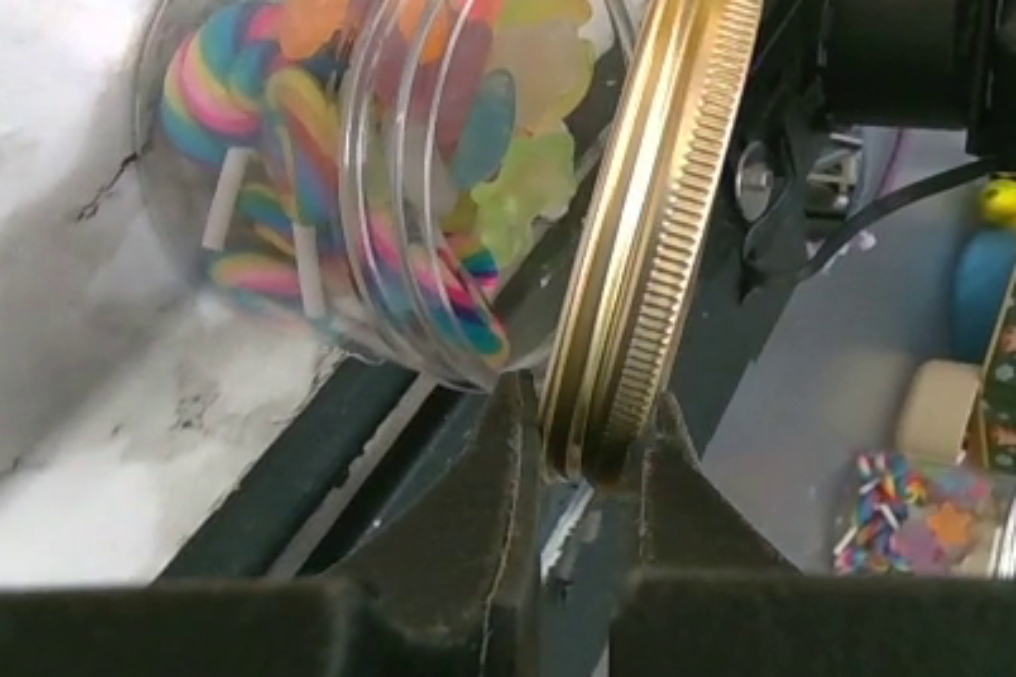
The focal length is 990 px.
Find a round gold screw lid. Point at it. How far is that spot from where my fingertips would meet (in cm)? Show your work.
Where the fingertips would meet: pixel (606, 410), depth ≈ 14.9 cm
Round gold screw lid: pixel (655, 173), depth ≈ 12.0 cm
Forward = object depth − fingertip depth = 12.0 − 14.9 = -2.9 cm
Right of the fingertips ≈ 0.7 cm
Down from the fingertips ≈ -3.2 cm
Total distance = √(forward² + right² + down²) = √((-2.9)² + 0.7² + (-3.2)²) = 4.4 cm
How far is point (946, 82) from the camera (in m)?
0.369
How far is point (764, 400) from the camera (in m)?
0.422
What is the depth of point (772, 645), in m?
0.032
